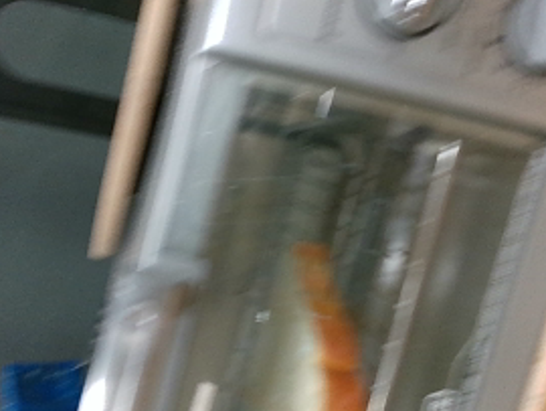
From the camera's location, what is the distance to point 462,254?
284 millimetres

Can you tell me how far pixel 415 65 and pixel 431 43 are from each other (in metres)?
0.011

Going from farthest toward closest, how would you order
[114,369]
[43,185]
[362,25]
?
[43,185] → [362,25] → [114,369]

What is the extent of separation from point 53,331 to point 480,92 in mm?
509

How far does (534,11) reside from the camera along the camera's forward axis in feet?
0.813

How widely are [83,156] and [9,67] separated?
0.496 feet

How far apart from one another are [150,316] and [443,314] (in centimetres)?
14.3

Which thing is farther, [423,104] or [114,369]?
[423,104]

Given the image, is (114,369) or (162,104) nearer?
(114,369)

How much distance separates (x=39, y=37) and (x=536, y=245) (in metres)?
0.328

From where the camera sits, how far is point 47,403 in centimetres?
31.5

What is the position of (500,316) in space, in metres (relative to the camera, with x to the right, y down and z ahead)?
(0.103, 0.050, 0.281)

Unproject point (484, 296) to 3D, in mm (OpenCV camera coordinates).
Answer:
(97, 42, 284)

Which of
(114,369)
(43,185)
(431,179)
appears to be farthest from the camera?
(43,185)

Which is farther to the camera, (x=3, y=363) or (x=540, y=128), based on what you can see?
(x=3, y=363)

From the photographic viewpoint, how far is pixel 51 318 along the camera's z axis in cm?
61.8

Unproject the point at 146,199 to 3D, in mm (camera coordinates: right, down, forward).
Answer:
(-60, -3, 294)

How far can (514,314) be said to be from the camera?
0.916ft

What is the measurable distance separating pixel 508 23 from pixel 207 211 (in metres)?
0.145

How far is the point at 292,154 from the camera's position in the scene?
274 mm

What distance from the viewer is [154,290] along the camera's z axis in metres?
0.212

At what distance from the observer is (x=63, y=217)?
578mm

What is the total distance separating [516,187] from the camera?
0.277 m
